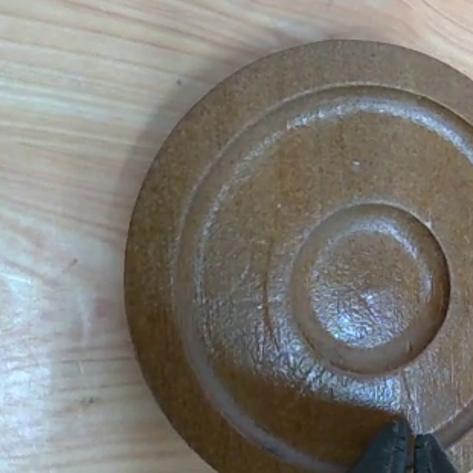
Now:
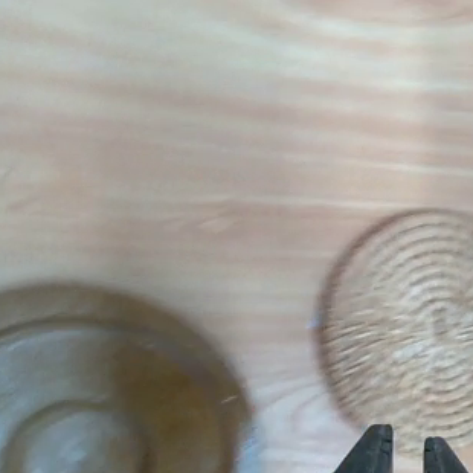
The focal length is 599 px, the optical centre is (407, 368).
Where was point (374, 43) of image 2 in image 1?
out of view
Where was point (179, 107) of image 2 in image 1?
out of view
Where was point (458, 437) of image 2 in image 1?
out of view
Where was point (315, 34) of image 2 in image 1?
out of view
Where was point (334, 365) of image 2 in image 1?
out of view
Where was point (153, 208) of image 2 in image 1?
out of view
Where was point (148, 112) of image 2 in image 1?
out of view
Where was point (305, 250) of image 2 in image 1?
out of view
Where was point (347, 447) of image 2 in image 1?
out of view
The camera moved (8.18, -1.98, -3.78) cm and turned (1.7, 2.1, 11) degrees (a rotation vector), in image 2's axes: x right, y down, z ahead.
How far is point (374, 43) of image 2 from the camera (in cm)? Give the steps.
Same point in image 1: out of view, so can't triangulate
Depth by eye: about 22.6 cm
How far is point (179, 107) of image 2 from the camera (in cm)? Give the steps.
Same point in image 1: out of view, so can't triangulate
Depth by eye: about 19.4 cm
